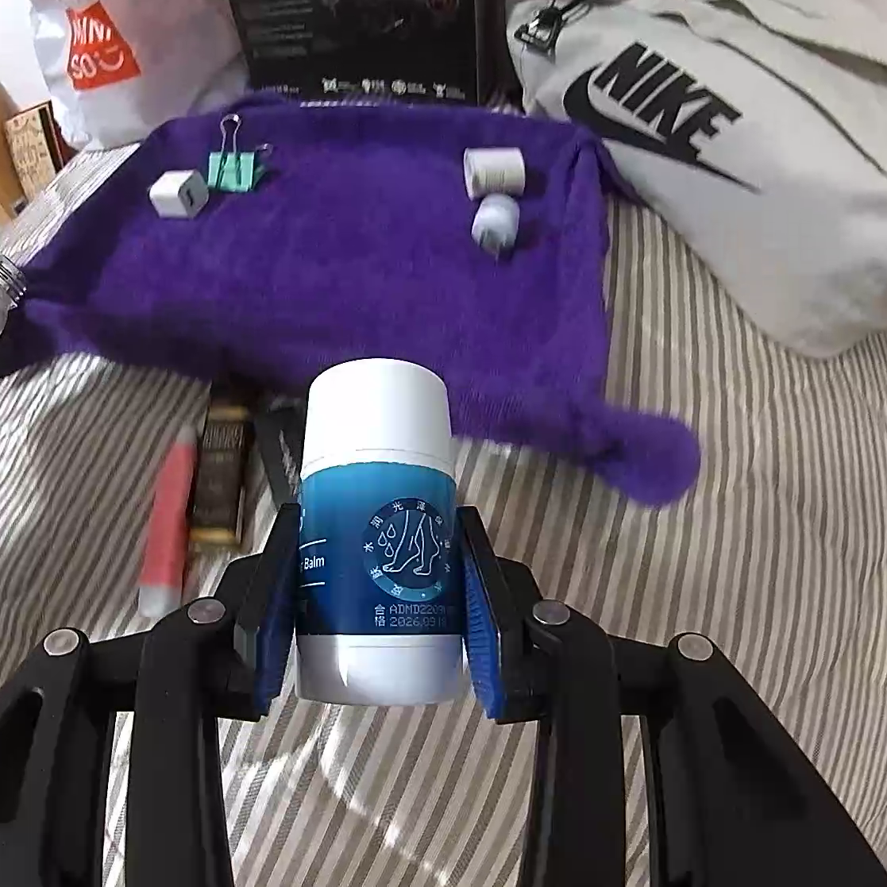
Q1. If a robot cleared objects in order of distance from the camera, nearest first, would the white charger cube at (180, 193) be cleared before the blue-and-white balm tube?
A1. No.

Q2. If this photo were printed on thin paper and held up to a light, would the white charger cube at (180, 193) look to the right or left of the blue-and-white balm tube when seen from the back?
A2. Right.

Q3. Sliding the blue-and-white balm tube straight sideways in the image until it meets the white charger cube at (180, 193), which direction would it travel: left or right?
A3. Left.

